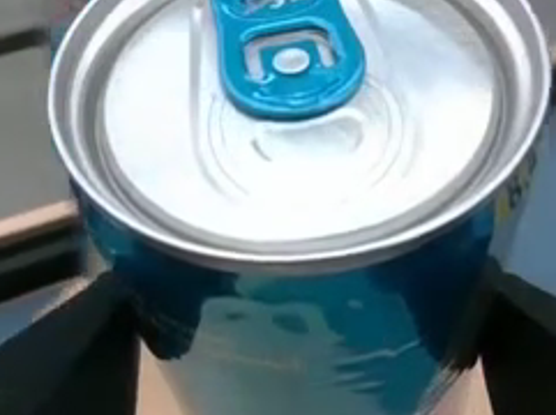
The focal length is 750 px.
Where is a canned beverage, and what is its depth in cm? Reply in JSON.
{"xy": [298, 77], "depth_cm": 8.5}
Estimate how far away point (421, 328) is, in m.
0.087
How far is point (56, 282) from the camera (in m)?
0.321
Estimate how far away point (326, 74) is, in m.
0.085
